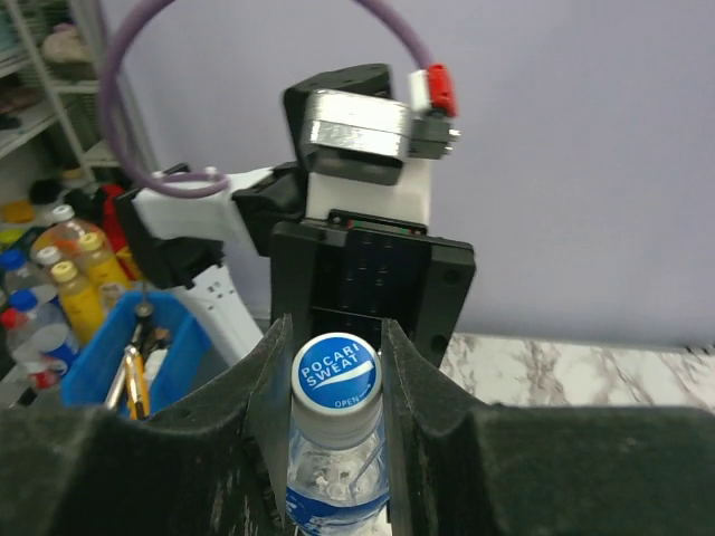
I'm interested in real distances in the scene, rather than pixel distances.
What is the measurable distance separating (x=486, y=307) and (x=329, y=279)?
2.233 feet

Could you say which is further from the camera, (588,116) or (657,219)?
(657,219)

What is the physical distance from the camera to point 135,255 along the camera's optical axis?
19.36 inches

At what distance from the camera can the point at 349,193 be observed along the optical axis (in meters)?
0.21

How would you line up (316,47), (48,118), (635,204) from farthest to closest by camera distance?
(48,118) → (635,204) → (316,47)

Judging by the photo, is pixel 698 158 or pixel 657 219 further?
pixel 657 219

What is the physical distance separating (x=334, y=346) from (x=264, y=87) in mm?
582

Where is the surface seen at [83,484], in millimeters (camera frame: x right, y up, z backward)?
(-23, -17, -35)

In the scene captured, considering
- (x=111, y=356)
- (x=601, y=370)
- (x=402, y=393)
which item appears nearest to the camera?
(x=402, y=393)

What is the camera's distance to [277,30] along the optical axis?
57.3 centimetres

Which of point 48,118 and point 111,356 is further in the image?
point 48,118

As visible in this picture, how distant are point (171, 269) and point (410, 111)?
1.336 feet

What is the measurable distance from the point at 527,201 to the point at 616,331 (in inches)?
14.56

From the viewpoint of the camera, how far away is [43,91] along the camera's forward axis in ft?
7.16

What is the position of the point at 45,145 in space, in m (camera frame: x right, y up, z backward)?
(-1.709, 0.680, -2.341)

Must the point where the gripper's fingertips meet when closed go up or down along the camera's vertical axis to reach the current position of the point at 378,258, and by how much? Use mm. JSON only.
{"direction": "up", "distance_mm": 26}

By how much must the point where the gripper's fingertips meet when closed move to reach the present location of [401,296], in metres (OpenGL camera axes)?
(0.026, 0.007, -0.071)

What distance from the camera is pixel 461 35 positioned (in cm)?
55.2

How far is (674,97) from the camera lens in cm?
57.3

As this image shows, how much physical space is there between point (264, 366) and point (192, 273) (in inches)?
17.94

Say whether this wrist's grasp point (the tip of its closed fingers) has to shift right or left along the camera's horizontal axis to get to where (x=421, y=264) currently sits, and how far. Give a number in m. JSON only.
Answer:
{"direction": "right", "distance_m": 0.035}

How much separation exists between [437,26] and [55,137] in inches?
97.00

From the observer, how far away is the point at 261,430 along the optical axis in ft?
0.26

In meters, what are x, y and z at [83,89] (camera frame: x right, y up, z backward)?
(-1.245, 0.813, -1.939)

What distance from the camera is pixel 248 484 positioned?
70 mm

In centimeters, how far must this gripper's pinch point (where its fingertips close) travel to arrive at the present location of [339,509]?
7.1

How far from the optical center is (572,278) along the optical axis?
786 millimetres
